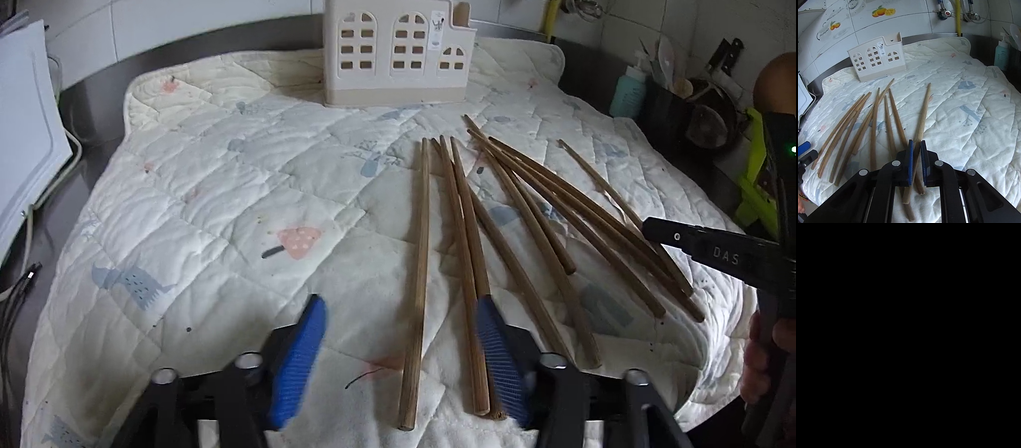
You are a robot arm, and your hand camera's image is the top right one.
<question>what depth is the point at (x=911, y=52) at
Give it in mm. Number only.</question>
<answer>395</answer>
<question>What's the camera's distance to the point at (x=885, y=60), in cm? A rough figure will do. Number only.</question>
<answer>32</answer>
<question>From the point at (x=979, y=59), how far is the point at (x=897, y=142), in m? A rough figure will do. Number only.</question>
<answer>0.52</answer>
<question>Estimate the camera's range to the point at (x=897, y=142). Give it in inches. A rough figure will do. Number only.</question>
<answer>6</answer>
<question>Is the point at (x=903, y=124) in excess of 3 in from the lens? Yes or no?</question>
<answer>yes</answer>
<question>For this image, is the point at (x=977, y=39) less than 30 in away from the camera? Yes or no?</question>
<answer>yes</answer>
